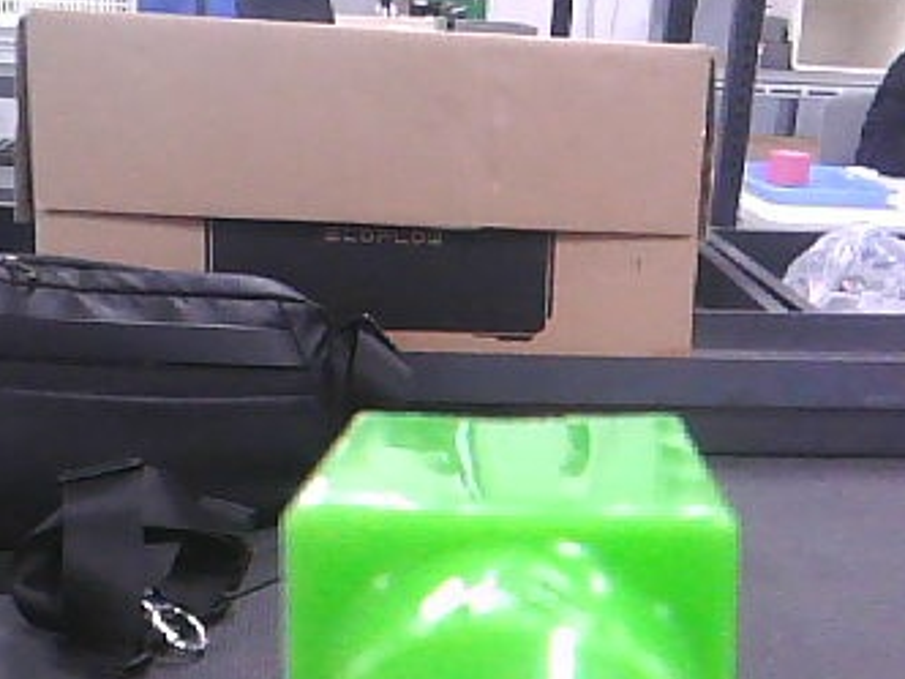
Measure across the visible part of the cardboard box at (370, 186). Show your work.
Real span: about 44.6 cm
Edges: (32, 168), (702, 204)
Apparent span = sqrt((702 - 32)^2 + (204 - 168)^2) = 671 px
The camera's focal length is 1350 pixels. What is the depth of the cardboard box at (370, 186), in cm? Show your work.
Depth = focal length * real span / apparent span = 1350 * 44.6 / 671 = 89.7 cm
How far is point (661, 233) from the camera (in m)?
0.937
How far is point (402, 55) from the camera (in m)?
0.879
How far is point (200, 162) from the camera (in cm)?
88.0
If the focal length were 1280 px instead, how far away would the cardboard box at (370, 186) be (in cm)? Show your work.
Depth = focal length * real span / apparent span = 1280 * 44.6 / 671 = 85.1 cm
